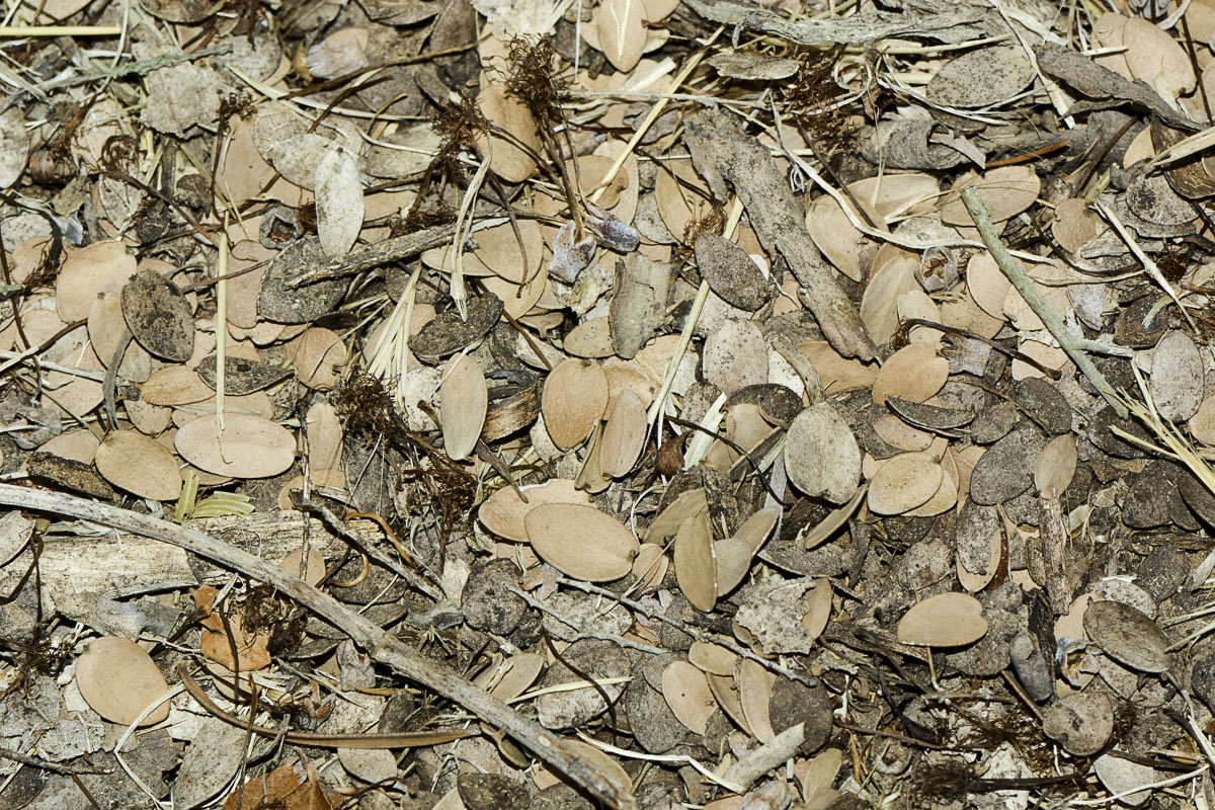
Q: how far is it the piece of bark located at (774, 223) to the spot at (0, 399)
A: 123 mm
Q: how far is it the long thin stick located at (1038, 300) to the spot at (585, 22)
A: 83 mm
Q: how far is it the spot at (540, 600) to the spot at (798, 32)
A: 96 mm
